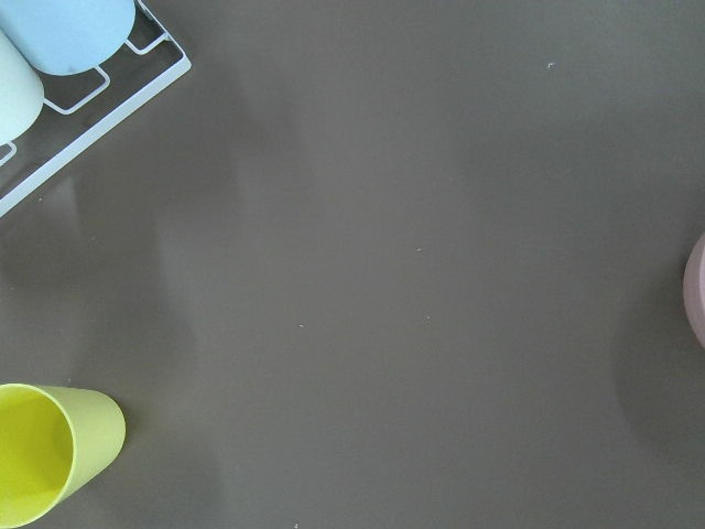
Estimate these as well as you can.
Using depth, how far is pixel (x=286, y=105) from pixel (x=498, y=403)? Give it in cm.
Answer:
approximately 26.6 centimetres
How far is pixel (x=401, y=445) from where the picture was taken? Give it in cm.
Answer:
approximately 34.9 centimetres
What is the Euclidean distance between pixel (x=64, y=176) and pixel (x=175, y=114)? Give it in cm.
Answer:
approximately 9.5 centimetres
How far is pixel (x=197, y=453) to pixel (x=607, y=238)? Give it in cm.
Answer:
approximately 32.6 centimetres
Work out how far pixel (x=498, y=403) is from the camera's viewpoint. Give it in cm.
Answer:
approximately 35.3 centimetres
